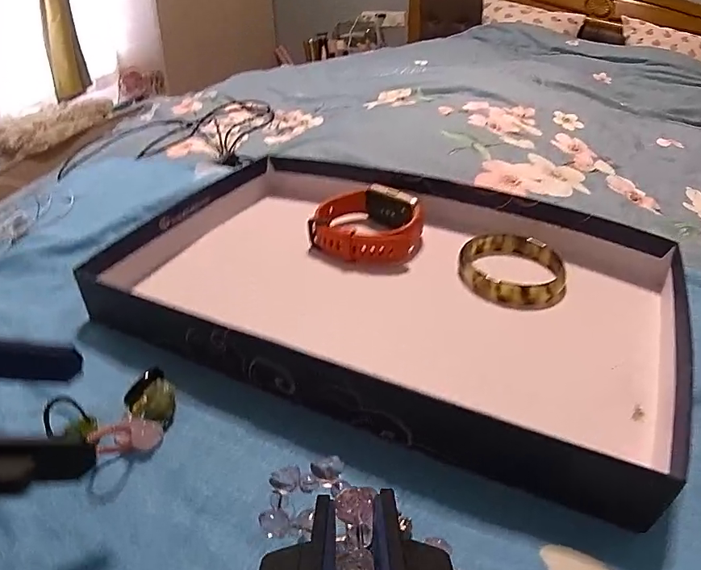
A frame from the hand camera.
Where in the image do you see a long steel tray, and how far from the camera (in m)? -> not in this picture
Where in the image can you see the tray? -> (676, 314)
